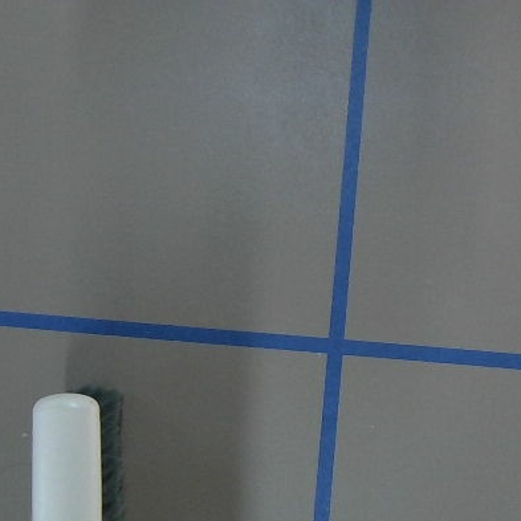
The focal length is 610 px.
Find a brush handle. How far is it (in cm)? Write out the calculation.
Pixel: (65, 418)
Edges: (32, 515), (101, 515)
Span in the image = 101 - 32 = 69 px
Real span ≈ 3.8 cm
Depth = focal length * real span / span in the image = 610 * 3.8 / 69 = 33.6 cm
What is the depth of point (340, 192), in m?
0.397
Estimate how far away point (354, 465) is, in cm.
38.8
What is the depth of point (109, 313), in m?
0.399
